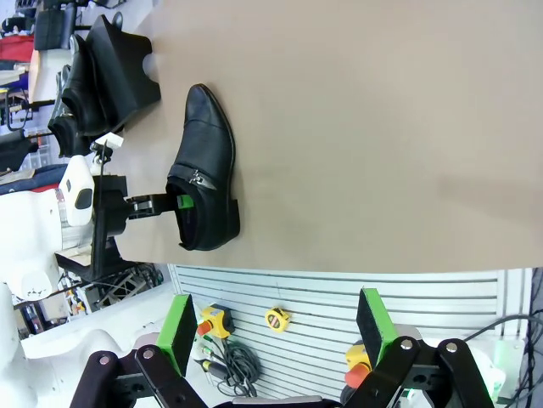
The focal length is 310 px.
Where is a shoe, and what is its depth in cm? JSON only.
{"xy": [205, 170], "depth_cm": 46.7}
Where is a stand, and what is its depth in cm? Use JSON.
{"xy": [119, 65], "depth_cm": 53.2}
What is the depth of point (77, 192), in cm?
33.1
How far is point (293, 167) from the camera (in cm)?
42.7
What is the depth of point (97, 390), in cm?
7.9
